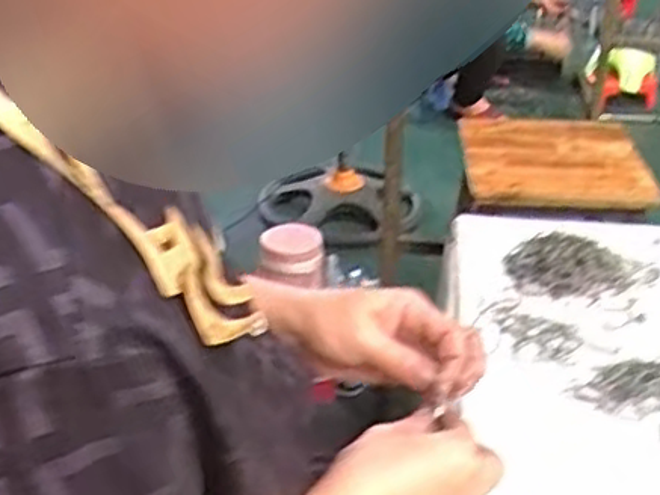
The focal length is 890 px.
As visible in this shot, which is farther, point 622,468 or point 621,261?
point 621,261

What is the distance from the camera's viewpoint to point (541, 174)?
1532 mm

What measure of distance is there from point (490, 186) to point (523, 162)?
4.84 inches

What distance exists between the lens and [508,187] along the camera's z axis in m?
1.488

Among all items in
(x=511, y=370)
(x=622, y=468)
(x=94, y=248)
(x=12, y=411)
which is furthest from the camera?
(x=511, y=370)

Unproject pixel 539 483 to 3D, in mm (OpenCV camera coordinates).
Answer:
(147, 165, 621)

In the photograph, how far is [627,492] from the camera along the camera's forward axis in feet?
2.010

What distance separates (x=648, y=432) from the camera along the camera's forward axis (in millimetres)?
673

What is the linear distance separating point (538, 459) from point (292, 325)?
0.705 ft

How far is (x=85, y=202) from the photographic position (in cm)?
26.7

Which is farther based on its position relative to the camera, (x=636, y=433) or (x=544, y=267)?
(x=544, y=267)

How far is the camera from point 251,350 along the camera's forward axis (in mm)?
477

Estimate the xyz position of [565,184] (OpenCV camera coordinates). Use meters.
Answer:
(0.403, -0.107, 1.520)

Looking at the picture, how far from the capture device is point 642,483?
2.038 feet

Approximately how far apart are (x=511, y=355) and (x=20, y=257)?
1.877ft

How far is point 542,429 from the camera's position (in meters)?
0.674

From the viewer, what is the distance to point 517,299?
0.826 m

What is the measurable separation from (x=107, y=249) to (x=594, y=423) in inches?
20.39

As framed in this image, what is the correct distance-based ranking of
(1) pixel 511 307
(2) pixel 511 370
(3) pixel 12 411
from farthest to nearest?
(1) pixel 511 307, (2) pixel 511 370, (3) pixel 12 411

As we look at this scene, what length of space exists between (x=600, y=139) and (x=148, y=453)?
1530 mm

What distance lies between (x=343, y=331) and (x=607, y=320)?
1.092 feet

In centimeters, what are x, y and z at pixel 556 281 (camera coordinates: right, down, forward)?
(21.4, 3.2, 84.2)

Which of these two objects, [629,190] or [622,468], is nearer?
[622,468]
